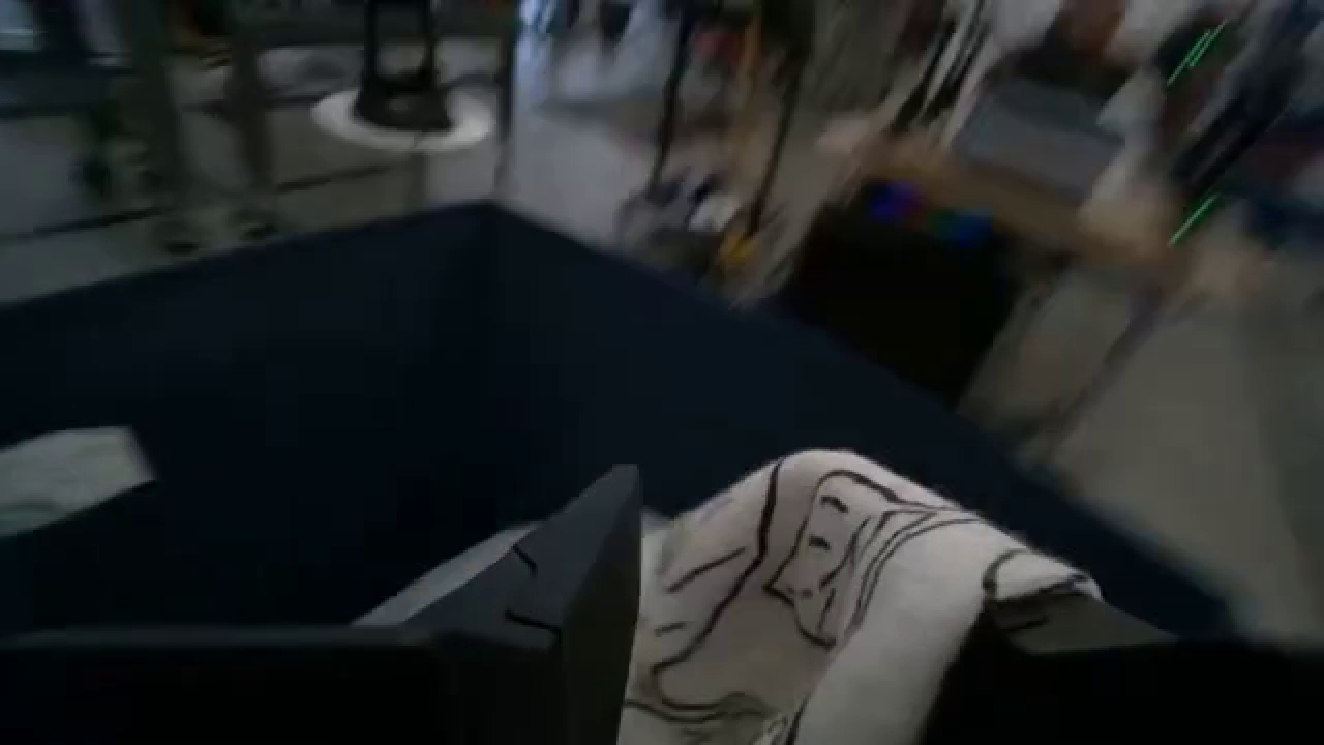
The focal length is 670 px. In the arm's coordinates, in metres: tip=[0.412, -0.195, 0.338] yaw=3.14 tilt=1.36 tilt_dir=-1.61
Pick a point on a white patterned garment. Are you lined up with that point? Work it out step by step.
White patterned garment: pixel (828, 570)
Where the gripper would land if it went straight down: (729, 490)
Offset right in the image ≈ 0.013 m
Offset up in the image ≈ -0.016 m
Image right, in the arm's axes = (cos(yaw), sin(yaw)) = (cos(3.14), sin(3.14)) = (-1.000, 0.002)
Image up, in the arm's axes = (-sin(yaw), cos(yaw)) = (-0.002, -1.000)
Move = offset right · image right + offset up · image up = 0.013 · (-1.000, 0.002) + (-0.016) · (-0.002, -1.000) = (-0.013, 0.016) m
New position = tip + move = (0.412, -0.195) + (-0.013, 0.016) = (0.399, -0.179) m
Distance to move = √((-0.013)² + 0.016²) = 0.021 m
Lined up (within 0.02 m)? 0.021 ≥ 0.02, so no
